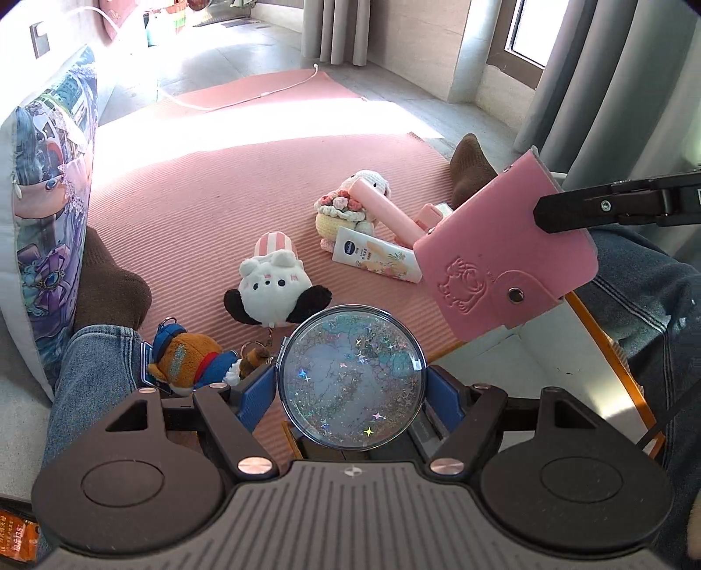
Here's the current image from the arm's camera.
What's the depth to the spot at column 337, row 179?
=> 45.4 centimetres
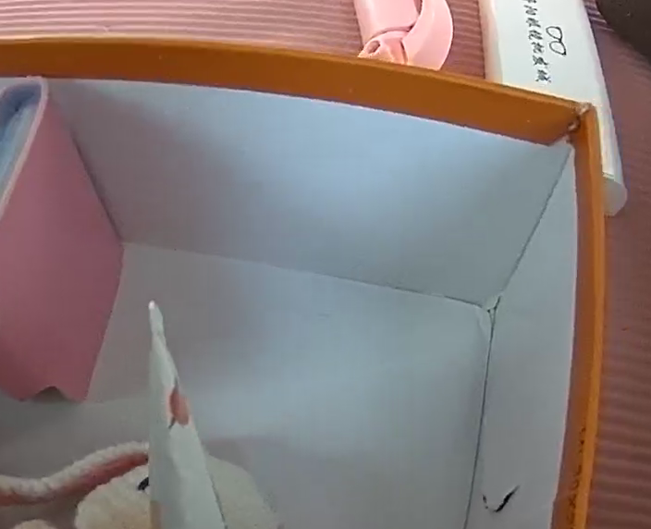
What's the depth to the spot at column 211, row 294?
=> 25.7 centimetres
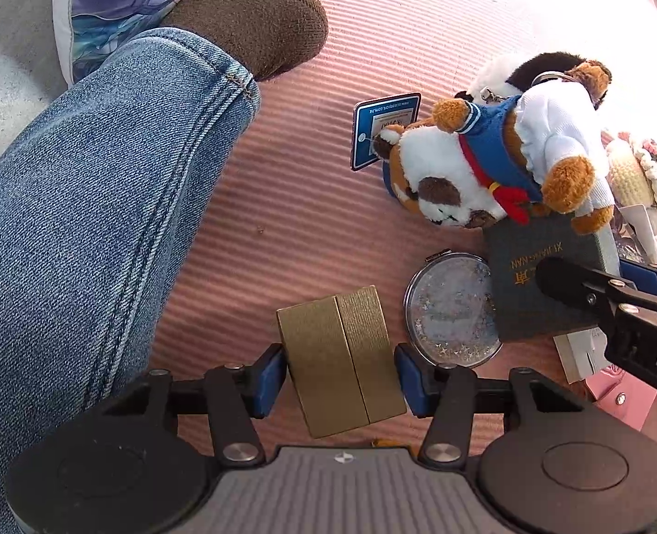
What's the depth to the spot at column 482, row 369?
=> 18.8 centimetres
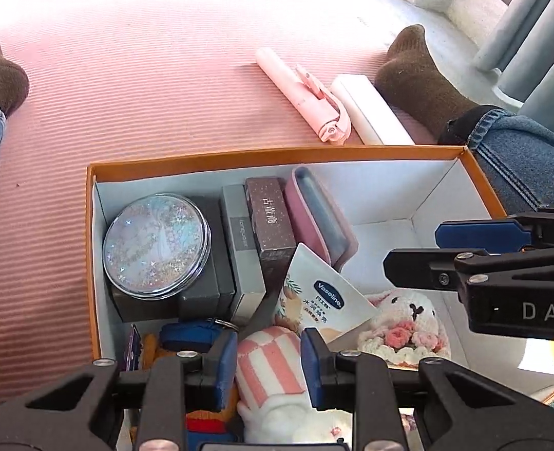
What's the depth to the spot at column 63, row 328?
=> 24.8 centimetres
